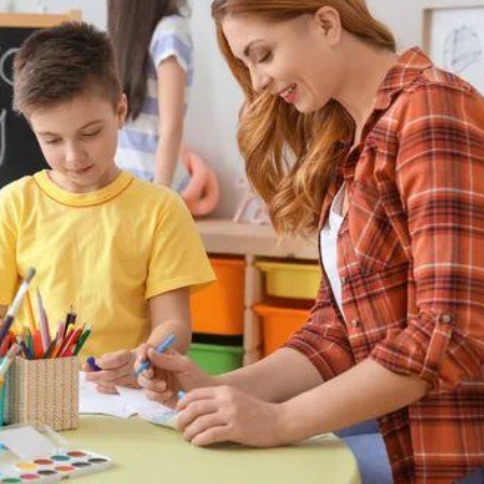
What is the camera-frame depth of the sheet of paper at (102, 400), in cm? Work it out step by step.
Edge pixels: (78, 411), (134, 411)
Physical size across the line of sight ≈ 6.7 cm
Size in the image = 134 − 78 = 56 px
Focal length ≈ 1060 px
Distance from the camera = focal length × physical size / size in the image = 1060 × 6.7 / 56 = 126.8 cm
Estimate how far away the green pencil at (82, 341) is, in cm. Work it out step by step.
Edge pixels: (90, 327), (73, 355)
Physical size across the line of sight ≈ 3.8 cm
Size in the image = √((90 − 73)² + (355 − 327)²) = 33 px
Distance from the camera = focal length × physical size / size in the image = 1060 × 3.8 / 33 = 122.1 cm
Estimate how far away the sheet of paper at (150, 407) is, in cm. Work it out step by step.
Edge pixels: (117, 388), (175, 425)
Physical size across the line of sight ≈ 8.2 cm
Size in the image = √((175 − 117)² + (425 − 388)²) = 69 px
Distance from the camera = focal length × physical size / size in the image = 1060 × 8.2 / 69 = 126.0 cm
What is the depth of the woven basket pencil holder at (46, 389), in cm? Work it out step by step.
Edge pixels: (4, 395), (79, 395)
Physical size across the line of sight ≈ 8.3 cm
Size in the image = 79 − 4 = 75 px
Distance from the camera = focal length × physical size / size in the image = 1060 × 8.3 / 75 = 117.3 cm
